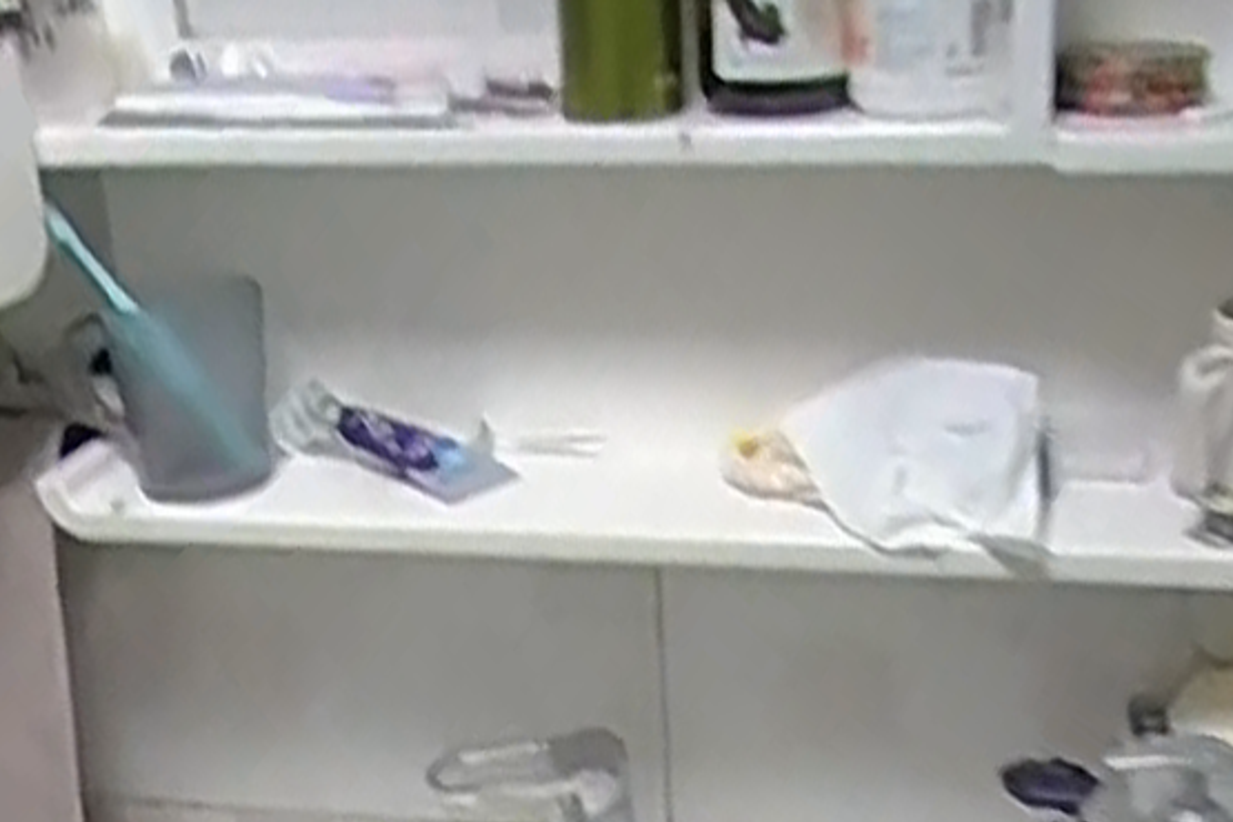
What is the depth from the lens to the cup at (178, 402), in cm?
98.0
